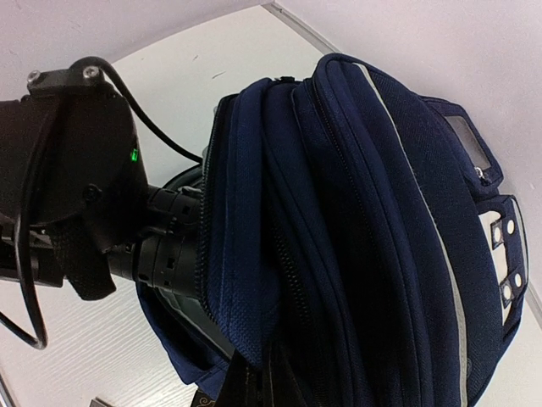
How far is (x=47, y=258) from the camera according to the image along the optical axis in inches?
4.88

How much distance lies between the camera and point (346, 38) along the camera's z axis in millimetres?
462

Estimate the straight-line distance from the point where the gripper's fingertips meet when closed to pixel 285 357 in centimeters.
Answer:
1.5

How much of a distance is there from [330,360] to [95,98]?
0.118 meters

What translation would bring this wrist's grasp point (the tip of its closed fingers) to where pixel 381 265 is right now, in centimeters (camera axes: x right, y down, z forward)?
(4.3, -2.7, 1.2)

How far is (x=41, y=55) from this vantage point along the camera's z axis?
0.339 m

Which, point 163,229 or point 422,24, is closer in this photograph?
point 163,229

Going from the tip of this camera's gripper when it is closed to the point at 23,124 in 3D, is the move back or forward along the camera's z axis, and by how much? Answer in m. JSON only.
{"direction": "back", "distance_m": 0.028}

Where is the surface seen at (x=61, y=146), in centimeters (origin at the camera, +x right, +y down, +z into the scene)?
(-5.9, -1.7, 7.0)

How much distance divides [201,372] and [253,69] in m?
0.428

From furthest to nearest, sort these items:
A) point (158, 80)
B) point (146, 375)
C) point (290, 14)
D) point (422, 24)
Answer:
point (290, 14) > point (158, 80) > point (422, 24) > point (146, 375)

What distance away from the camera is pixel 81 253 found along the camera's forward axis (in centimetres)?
9.5

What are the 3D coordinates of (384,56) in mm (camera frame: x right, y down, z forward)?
(200, -248, 420)

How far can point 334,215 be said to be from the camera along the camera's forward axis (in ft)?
0.369

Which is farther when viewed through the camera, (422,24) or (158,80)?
(158,80)

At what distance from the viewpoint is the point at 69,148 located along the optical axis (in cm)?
7.1

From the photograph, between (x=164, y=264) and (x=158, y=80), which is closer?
(x=164, y=264)

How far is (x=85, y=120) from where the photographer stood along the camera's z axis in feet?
0.243

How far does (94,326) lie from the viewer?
280mm

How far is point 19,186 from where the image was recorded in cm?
6.0

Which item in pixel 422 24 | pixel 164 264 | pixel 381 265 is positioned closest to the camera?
pixel 381 265

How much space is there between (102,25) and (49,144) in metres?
0.474

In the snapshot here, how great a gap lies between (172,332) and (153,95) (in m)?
0.340

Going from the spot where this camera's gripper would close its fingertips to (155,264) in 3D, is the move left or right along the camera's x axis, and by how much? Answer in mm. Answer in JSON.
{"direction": "left", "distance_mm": 55}

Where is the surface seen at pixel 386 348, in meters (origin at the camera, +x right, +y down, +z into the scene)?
(0.048, 0.056, 0.098)

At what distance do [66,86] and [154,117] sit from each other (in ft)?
1.127

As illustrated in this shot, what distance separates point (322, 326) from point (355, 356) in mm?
20
